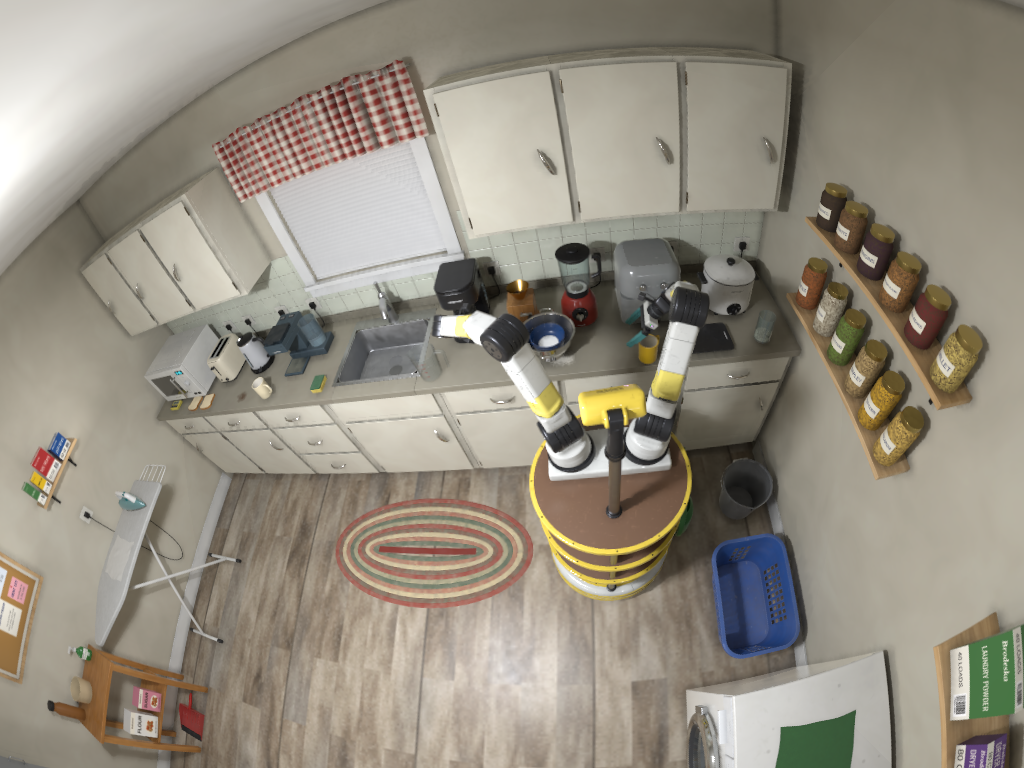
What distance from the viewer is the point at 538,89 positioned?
1.13m

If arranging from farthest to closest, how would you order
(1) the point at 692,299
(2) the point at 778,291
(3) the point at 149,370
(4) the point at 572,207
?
(3) the point at 149,370, (2) the point at 778,291, (4) the point at 572,207, (1) the point at 692,299

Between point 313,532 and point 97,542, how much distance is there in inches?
60.94

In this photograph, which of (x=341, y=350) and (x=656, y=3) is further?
(x=341, y=350)

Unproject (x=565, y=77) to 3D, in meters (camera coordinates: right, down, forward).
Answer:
(0.171, -0.978, 1.088)

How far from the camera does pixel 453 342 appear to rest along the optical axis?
2.01m

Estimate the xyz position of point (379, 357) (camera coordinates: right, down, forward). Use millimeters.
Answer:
(-754, -151, 2312)

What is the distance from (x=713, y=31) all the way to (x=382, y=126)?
137.9cm

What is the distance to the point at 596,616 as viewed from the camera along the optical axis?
187.7cm

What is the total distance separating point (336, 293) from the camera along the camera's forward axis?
2.21 meters

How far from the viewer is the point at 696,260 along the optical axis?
1.96 metres

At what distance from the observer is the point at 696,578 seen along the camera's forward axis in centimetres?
187.8

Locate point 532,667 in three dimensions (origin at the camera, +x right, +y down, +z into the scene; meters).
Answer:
(0.102, 1.410, 1.765)

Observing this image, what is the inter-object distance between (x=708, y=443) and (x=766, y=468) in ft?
1.25

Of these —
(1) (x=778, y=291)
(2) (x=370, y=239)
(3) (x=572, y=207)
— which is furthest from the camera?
(2) (x=370, y=239)

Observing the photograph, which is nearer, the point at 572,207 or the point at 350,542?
the point at 572,207

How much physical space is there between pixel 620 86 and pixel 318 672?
3122 mm

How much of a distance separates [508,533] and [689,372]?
1311mm

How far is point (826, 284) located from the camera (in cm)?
128.1

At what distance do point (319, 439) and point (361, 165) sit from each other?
5.043 ft

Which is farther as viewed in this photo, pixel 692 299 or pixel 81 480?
pixel 81 480

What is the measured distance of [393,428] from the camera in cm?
215.6

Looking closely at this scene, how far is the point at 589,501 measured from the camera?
1.38m
